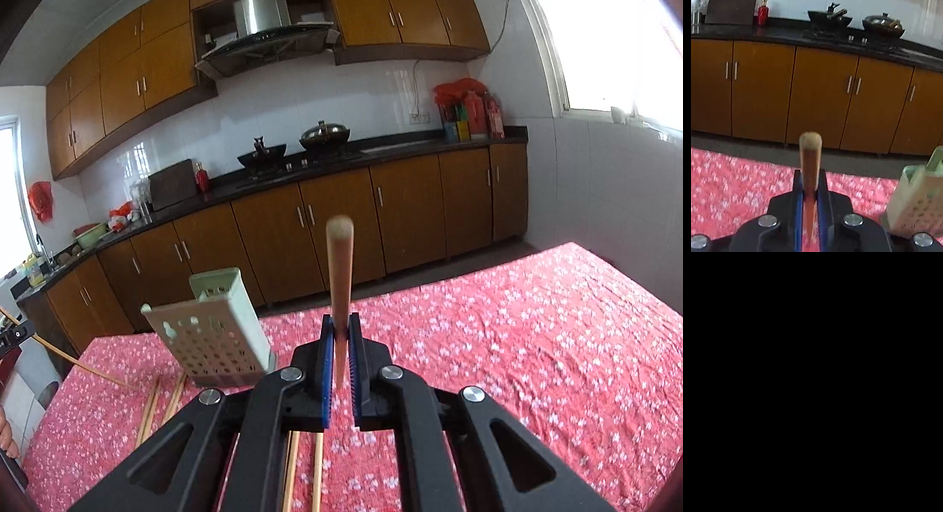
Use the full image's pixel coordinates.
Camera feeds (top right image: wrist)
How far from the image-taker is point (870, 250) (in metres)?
0.062

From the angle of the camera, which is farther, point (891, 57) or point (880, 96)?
point (880, 96)

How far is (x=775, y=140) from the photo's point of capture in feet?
5.038

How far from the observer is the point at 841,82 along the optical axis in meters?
1.360

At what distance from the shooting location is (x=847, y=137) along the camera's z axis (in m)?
1.549

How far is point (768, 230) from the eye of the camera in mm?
71

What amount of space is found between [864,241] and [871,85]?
1381 millimetres

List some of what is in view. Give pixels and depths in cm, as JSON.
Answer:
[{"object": "pale perforated utensil holder", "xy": [936, 194], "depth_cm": 26.4}, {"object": "bamboo chopstick", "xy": [810, 154], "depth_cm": 8.8}]

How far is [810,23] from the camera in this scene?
1.686m

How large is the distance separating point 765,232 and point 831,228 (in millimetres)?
24

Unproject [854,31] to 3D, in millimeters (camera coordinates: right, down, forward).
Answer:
(281, -701, 1573)

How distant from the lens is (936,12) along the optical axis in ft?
5.431

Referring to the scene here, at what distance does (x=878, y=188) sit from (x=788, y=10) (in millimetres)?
1652

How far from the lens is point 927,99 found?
1432 millimetres

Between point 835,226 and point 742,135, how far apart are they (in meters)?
1.525

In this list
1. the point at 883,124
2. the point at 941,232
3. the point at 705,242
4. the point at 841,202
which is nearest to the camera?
the point at 705,242

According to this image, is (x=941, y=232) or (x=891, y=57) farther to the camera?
(x=891, y=57)

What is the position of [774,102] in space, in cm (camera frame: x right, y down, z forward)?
(-26.3, -14.6, 140.2)
